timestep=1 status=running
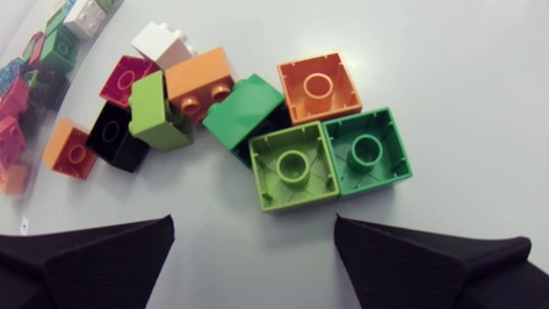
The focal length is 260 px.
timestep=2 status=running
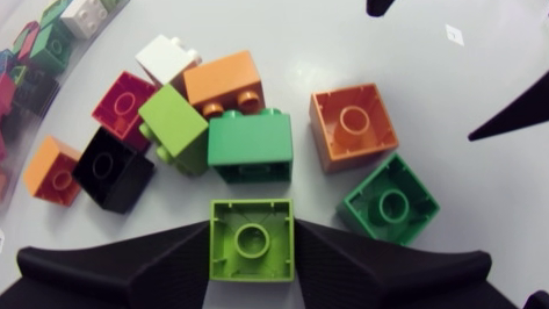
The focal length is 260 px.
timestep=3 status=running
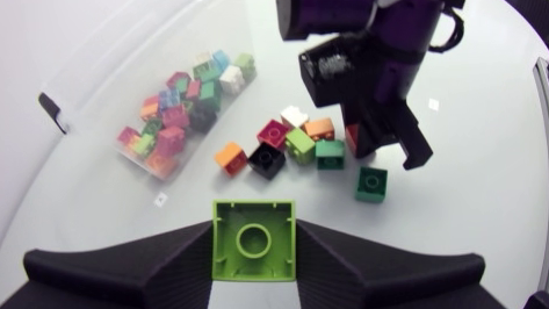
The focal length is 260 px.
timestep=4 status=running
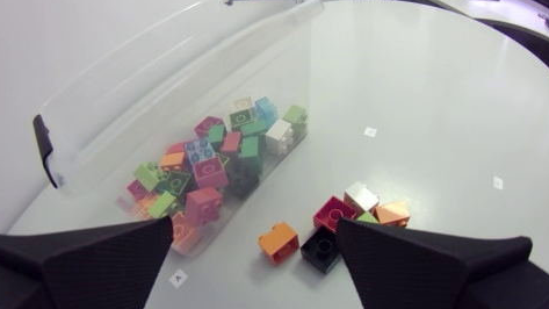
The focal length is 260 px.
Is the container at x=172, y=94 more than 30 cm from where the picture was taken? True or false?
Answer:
false
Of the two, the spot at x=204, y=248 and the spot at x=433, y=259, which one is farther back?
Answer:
Looks like the spot at x=204, y=248.
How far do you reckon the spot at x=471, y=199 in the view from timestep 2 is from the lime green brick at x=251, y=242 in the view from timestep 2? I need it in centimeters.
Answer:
Somewhere around 12.0 cm.
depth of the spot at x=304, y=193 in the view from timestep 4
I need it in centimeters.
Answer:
About 29.1 cm from the camera.
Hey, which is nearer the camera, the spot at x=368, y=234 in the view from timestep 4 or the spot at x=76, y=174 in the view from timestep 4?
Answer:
The spot at x=368, y=234 in the view from timestep 4 is closer to the camera.
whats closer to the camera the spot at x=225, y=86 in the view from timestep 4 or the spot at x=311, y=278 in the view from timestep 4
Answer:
The spot at x=225, y=86 in the view from timestep 4 is nearer the lens.
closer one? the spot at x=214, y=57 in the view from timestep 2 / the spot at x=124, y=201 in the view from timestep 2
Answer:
It looks like the spot at x=124, y=201 in the view from timestep 2 is nearer.
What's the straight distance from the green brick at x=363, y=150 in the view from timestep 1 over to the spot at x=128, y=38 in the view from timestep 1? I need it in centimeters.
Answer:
The distance is about 19.7 cm.
